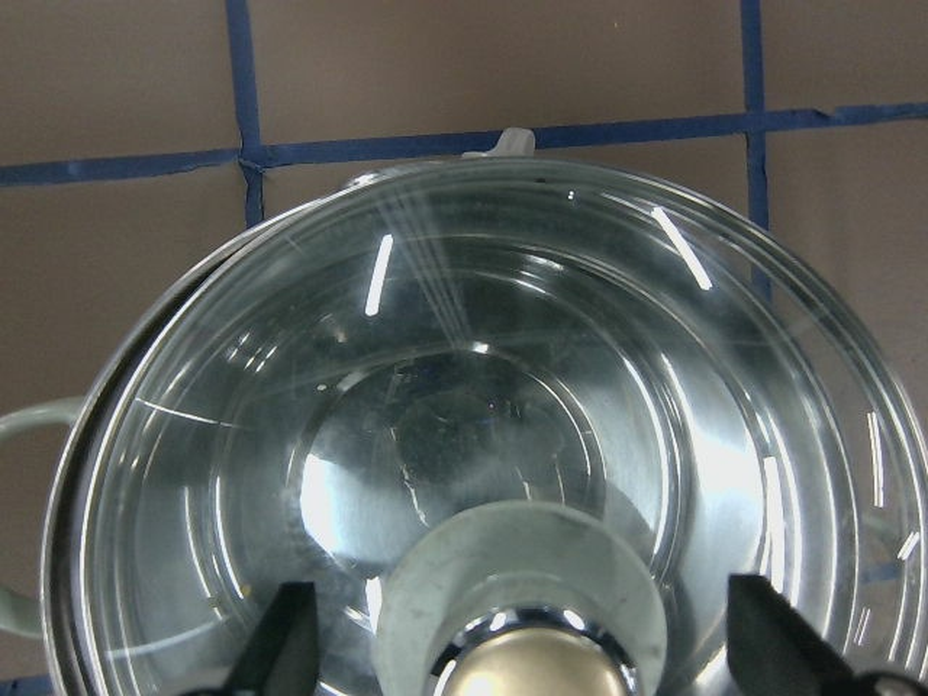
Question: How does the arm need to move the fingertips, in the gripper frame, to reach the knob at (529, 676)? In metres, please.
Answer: 0.000 m to the right, 0.002 m down and 0.030 m back to get there.

